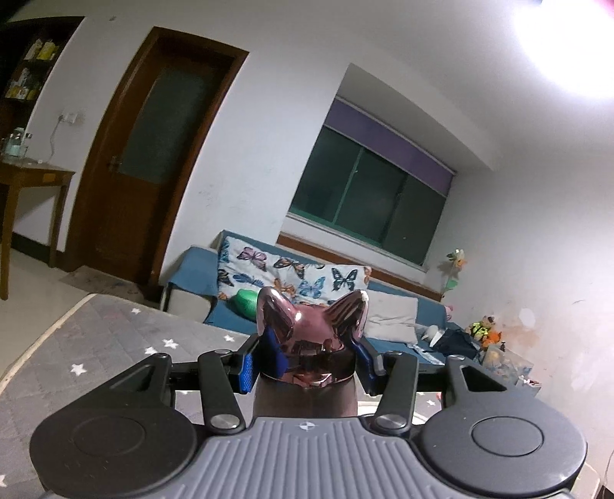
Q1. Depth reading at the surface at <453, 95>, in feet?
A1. ~7 feet

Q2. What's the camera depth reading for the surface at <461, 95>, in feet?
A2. ~7 feet

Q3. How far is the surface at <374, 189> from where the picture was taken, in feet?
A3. ~10 feet

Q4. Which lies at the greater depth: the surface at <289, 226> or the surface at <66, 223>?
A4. the surface at <289, 226>

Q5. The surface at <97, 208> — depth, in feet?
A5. ~6 feet

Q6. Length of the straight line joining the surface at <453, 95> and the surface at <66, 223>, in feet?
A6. ~11 feet

